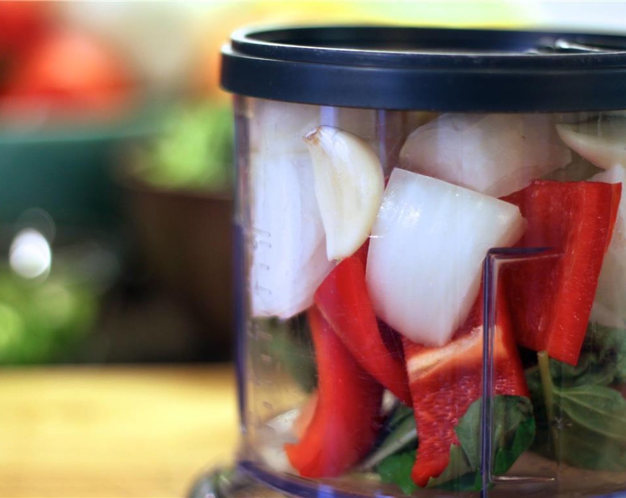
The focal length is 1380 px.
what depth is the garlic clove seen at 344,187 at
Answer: 0.326 metres.
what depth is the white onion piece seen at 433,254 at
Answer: 0.322 metres.
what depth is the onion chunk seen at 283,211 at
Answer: 0.343 metres.
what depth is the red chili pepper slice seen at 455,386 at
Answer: 0.331 metres.
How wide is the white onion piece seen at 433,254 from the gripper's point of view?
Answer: 0.037 metres.
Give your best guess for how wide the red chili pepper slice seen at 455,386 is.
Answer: 0.031 metres.
